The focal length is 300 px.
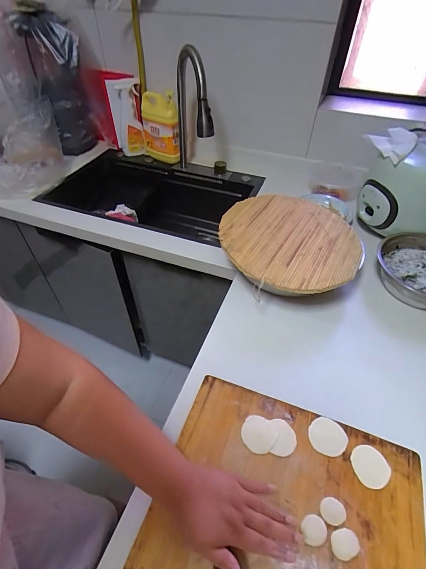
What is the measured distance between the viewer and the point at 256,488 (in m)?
0.406

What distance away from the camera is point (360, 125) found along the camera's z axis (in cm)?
102.4

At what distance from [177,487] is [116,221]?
29.21 inches

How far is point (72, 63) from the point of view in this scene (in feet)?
3.305

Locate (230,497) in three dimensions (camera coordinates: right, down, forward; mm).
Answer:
(22, 268, 382)

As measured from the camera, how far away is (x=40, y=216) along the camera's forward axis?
3.146ft

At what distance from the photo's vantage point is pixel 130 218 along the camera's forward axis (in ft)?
3.282

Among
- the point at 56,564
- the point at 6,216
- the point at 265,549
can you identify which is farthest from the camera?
the point at 6,216

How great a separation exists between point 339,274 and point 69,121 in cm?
106.5

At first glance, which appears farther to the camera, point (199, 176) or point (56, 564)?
point (199, 176)

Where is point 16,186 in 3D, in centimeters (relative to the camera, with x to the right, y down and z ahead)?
(-61.0, -30.3, 94.4)

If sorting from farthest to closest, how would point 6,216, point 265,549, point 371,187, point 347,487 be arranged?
1. point 6,216
2. point 371,187
3. point 347,487
4. point 265,549

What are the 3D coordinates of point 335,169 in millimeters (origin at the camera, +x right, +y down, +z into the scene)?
(434, -406, 1074)

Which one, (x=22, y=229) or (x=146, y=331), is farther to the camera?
(x=146, y=331)

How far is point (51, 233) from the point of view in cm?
95.4

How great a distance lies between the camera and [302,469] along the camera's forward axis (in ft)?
1.476

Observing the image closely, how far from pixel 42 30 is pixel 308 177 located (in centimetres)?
99.2

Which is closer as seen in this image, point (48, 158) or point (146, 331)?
point (48, 158)

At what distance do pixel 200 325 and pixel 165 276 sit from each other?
0.238 m

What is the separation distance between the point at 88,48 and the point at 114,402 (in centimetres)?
128.9

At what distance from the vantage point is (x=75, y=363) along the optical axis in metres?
0.338

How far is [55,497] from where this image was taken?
56.5cm

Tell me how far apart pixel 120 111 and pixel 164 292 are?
71.1 centimetres
